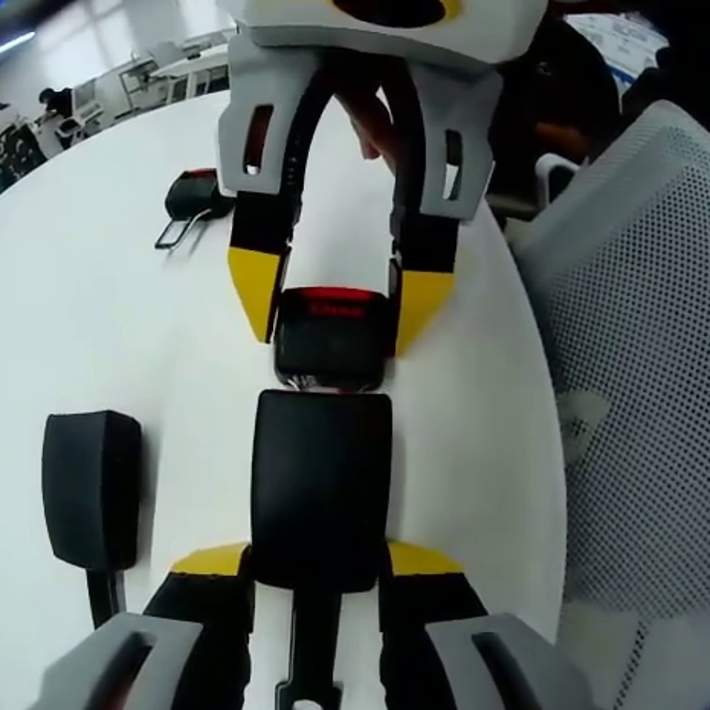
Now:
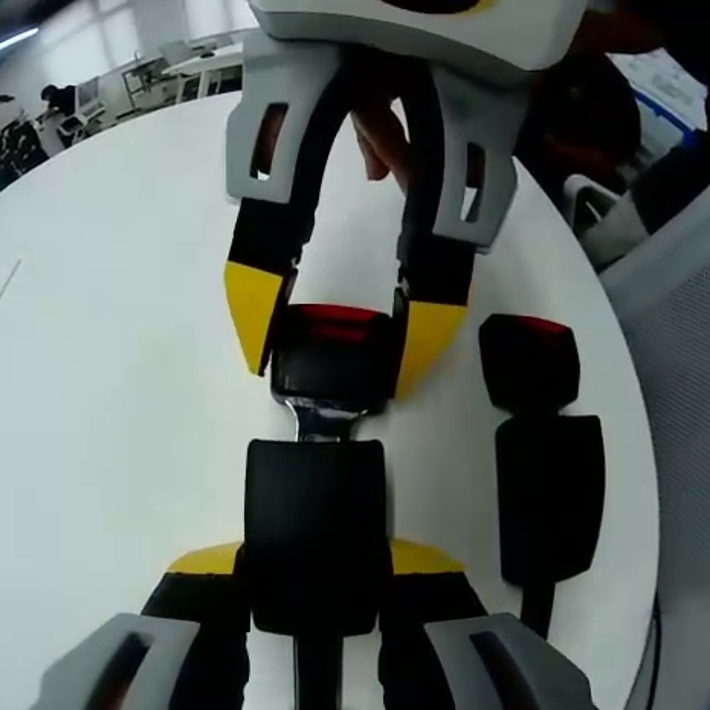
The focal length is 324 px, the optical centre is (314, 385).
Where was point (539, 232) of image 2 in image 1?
hidden
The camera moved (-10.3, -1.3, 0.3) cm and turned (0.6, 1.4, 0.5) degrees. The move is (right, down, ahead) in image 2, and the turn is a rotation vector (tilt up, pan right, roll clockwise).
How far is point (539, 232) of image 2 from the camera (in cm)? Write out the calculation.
In image 1: hidden, so can't triangulate
Depth: about 20.5 cm
